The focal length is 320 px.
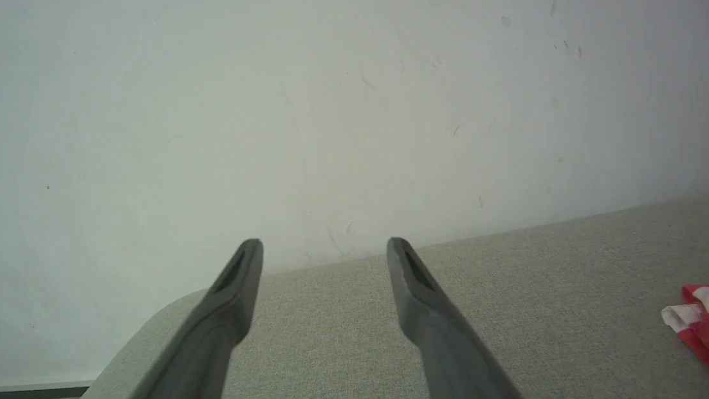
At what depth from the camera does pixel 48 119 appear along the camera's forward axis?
1.465 feet

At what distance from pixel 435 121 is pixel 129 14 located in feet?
1.406

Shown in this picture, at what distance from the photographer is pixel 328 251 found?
1.721 ft

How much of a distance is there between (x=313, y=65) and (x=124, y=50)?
0.850 ft

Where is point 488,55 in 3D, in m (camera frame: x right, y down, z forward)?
(0.170, -0.184, 0.409)

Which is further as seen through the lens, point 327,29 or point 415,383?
point 327,29

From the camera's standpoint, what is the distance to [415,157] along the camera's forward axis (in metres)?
0.461

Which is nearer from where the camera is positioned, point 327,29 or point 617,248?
point 617,248

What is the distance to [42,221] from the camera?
52.0 cm

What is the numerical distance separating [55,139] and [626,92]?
2.757 feet

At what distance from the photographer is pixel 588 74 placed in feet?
1.386

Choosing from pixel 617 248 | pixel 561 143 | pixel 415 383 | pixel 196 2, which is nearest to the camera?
pixel 415 383

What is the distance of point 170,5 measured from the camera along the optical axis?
38.0cm

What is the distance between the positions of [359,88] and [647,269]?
13.79 inches

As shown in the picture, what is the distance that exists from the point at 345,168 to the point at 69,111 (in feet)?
1.394

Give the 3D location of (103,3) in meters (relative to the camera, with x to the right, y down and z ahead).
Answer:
(-0.325, -0.256, 0.380)

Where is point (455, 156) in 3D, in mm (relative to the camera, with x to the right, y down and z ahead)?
(144, -62, 461)

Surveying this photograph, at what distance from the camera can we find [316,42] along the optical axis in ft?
1.305

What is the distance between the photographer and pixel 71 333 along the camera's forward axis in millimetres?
630

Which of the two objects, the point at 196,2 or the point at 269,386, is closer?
the point at 269,386

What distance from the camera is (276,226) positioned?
50.6 cm

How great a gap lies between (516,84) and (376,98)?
0.608ft

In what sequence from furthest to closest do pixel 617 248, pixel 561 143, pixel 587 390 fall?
pixel 561 143 → pixel 617 248 → pixel 587 390
